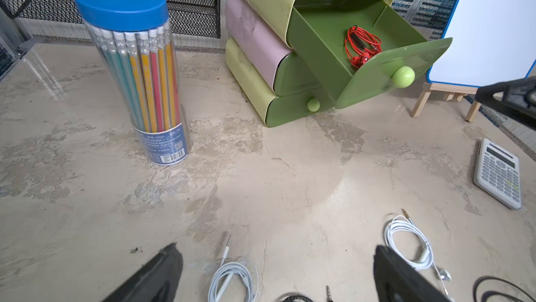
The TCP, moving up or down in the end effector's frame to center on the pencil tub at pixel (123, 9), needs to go 0.10 m up.
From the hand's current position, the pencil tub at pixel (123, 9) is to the left.
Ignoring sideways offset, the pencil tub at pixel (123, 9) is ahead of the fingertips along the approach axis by 0.12 m.
